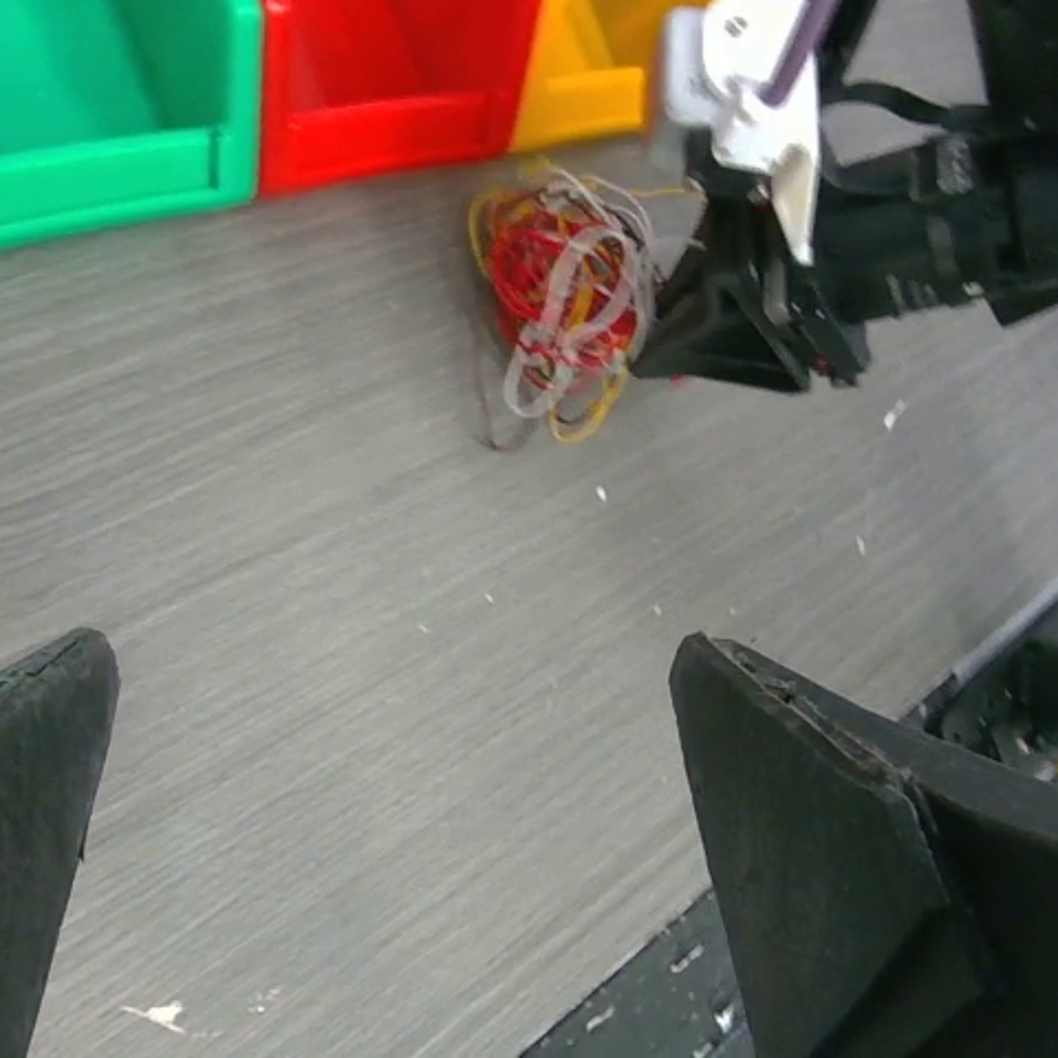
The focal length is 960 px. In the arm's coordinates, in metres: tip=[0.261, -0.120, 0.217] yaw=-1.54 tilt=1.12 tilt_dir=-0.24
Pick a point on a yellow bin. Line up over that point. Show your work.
Yellow bin: pixel (578, 98)
Going straight down, the gripper lands at: (123, 677)
Offset right in the picture ≈ 0.167 m
Offset up in the picture ≈ 0.246 m
Picture right, in the arm's axes = (cos(yaw), sin(yaw)) = (cos(-1.54), sin(-1.54)) = (0.031, -1.000)
Picture up, in the arm's axes = (-sin(yaw), cos(yaw)) = (1.000, 0.031)
Move = offset right · picture right + offset up · picture up = 0.167 · (0.031, -1.000) + 0.246 · (1.000, 0.031) = (0.251, -0.159) m
Target = tip + move = (0.261, -0.120) + (0.251, -0.159) = (0.512, -0.279) m
Length of the move = √(0.251² + (-0.159)²) = 0.297 m
Lined up before the move (within 0.02 m)? 0.297 ≥ 0.02, so no
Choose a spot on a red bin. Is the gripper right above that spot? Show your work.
Red bin: pixel (389, 71)
Going straight down, the gripper lands at: (123, 677)
Offset right in the picture ≈ 0.097 m
Offset up in the picture ≈ 0.261 m
Picture right, in the arm's axes = (cos(yaw), sin(yaw)) = (cos(-1.54), sin(-1.54)) = (0.031, -1.000)
Picture up, in the arm's axes = (-sin(yaw), cos(yaw)) = (1.000, 0.031)
Move = offset right · picture right + offset up · picture up = 0.097 · (0.031, -1.000) + 0.261 · (1.000, 0.031) = (0.264, -0.089) m
Target = tip + move = (0.261, -0.120) + (0.264, -0.089) = (0.525, -0.209) m
Length of the move = √(0.264² + (-0.089)²) = 0.279 m
Lined up (within 0.02 m)? 0.279 ≥ 0.02, so no
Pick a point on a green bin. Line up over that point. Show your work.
Green bin: pixel (51, 120)
Going straight down, the gripper lands at: (123, 677)
Offset right in the picture ≈ -0.037 m
Offset up in the picture ≈ 0.196 m
Picture right, in the arm's axes = (cos(yaw), sin(yaw)) = (cos(-1.54), sin(-1.54)) = (0.031, -1.000)
Picture up, in the arm's axes = (-sin(yaw), cos(yaw)) = (1.000, 0.031)
Move = offset right · picture right + offset up · picture up = -0.037 · (0.031, -1.000) + 0.196 · (1.000, 0.031) = (0.195, 0.043) m
Target = tip + move = (0.261, -0.120) + (0.195, 0.043) = (0.456, -0.077) m
Length of the move = √(0.195² + 0.043²) = 0.200 m
Lined up before the move (within 0.02 m)? 0.200 ≥ 0.02, so no
